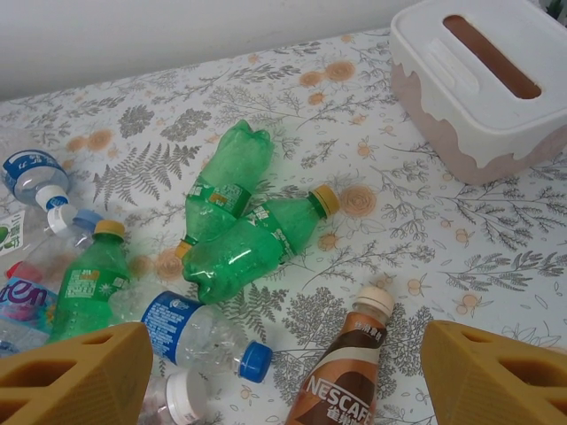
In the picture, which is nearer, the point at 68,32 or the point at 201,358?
the point at 201,358

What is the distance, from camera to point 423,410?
0.908ft

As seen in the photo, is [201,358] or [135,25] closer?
[201,358]

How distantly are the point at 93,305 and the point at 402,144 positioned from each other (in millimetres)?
361

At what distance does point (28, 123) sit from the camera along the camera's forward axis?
57.0 cm

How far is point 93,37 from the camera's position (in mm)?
560

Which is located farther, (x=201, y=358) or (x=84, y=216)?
(x=84, y=216)

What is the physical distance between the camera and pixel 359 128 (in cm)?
41.8

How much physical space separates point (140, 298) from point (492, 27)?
0.42m

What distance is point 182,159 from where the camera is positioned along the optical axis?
17.99 inches

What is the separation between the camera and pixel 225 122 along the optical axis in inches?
18.56

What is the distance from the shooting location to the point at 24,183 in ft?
1.38

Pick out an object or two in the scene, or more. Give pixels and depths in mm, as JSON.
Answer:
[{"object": "brown coffee bottle", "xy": [341, 381], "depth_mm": 250}, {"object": "blue-labelled bottle", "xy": [190, 332], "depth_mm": 290}]

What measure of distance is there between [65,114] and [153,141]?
196mm

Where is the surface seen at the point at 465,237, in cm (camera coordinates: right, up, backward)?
(17.3, -2.5, -33.2)

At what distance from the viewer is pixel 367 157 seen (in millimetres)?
398

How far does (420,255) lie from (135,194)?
0.35m

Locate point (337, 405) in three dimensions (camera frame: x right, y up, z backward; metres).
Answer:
(0.037, -0.135, -0.240)
